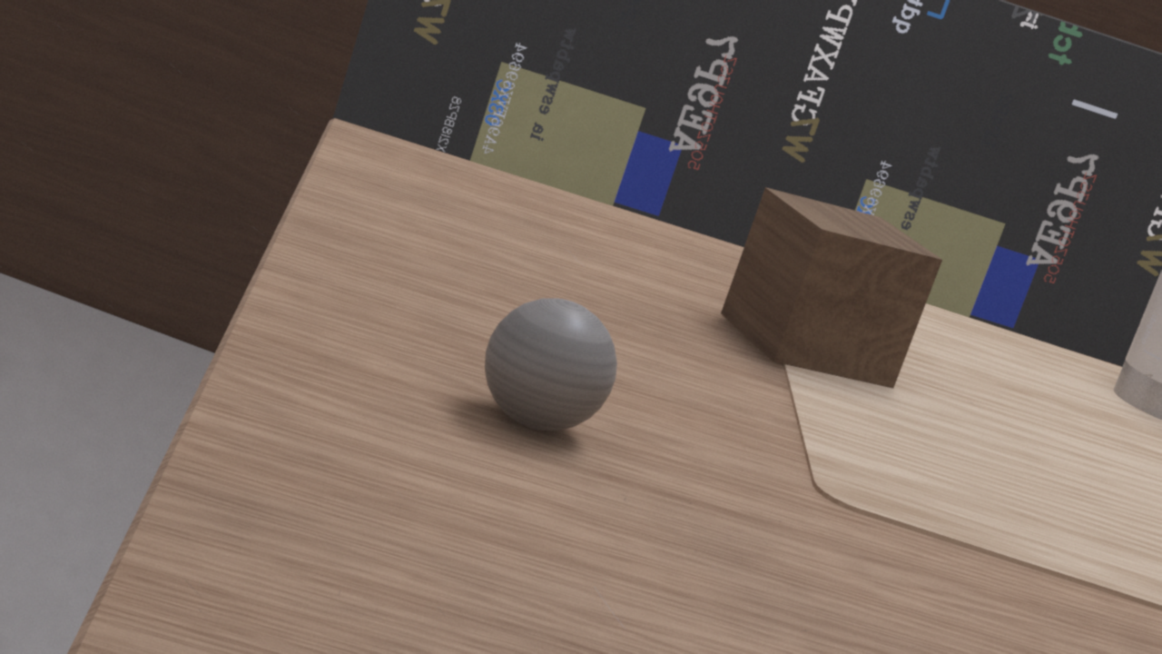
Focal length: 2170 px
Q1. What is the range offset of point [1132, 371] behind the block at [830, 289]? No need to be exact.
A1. Estimated 6 inches.

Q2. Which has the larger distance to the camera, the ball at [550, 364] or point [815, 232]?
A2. Point [815, 232] is further.

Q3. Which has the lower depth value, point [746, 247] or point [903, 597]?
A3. point [903, 597]

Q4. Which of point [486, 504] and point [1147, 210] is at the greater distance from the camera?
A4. The more distant is point [1147, 210].

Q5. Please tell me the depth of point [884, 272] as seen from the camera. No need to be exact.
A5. It's roughly 32 inches from the lens.

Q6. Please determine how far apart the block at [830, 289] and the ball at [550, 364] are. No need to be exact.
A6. approx 8 inches

